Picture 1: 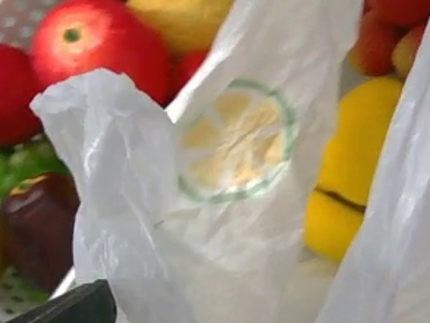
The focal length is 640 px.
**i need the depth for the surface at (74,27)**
~15.0 inches

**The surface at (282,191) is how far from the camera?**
~11.2 inches

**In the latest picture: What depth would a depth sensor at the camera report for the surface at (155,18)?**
~17.0 inches

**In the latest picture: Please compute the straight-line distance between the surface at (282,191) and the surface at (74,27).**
~6.6 inches

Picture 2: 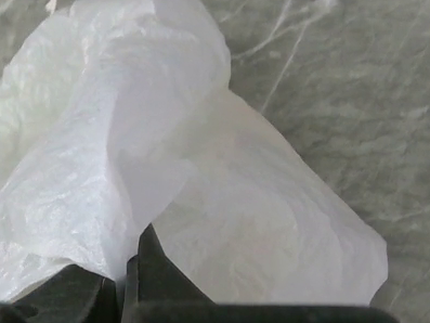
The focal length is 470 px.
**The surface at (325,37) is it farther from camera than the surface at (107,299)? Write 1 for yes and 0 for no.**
1

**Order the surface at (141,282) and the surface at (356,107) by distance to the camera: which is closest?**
the surface at (141,282)

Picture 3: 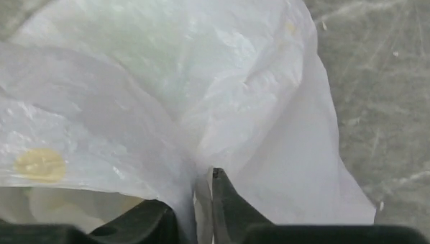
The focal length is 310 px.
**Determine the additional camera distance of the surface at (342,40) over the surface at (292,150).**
~2.5 inches

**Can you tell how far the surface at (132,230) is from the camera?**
~2.9 inches

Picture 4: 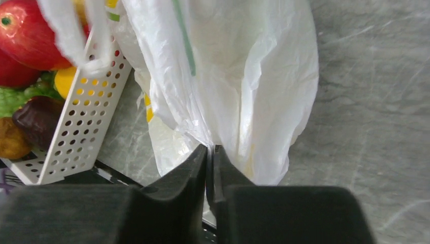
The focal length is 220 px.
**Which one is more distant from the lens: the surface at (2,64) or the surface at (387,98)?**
the surface at (2,64)

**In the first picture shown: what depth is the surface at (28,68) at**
~18.5 inches

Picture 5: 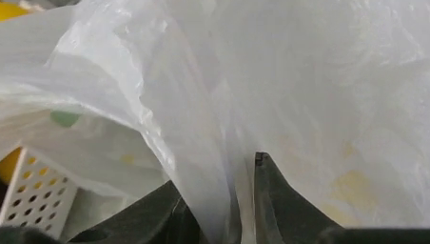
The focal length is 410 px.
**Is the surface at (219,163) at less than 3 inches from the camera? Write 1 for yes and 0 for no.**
0

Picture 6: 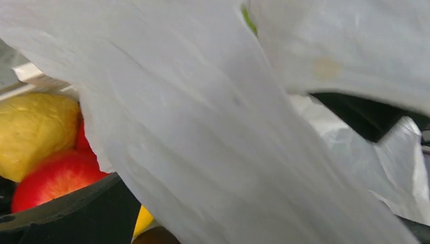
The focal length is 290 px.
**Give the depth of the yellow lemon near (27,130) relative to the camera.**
~9.5 inches

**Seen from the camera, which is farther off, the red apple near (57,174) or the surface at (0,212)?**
the surface at (0,212)

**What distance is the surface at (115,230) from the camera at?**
~4.5 inches

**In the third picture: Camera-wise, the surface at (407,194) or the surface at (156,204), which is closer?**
the surface at (156,204)

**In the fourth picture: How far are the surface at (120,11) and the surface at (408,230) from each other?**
~14.5 inches

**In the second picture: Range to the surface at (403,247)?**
~12.9 inches

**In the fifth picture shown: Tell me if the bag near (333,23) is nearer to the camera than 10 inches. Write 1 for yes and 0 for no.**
1

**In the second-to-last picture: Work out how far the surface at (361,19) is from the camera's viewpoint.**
~7.8 inches

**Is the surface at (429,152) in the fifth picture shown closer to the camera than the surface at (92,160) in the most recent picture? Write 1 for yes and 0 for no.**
1

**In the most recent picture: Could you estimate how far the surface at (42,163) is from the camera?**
~8.5 inches

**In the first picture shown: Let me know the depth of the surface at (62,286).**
~15.5 inches

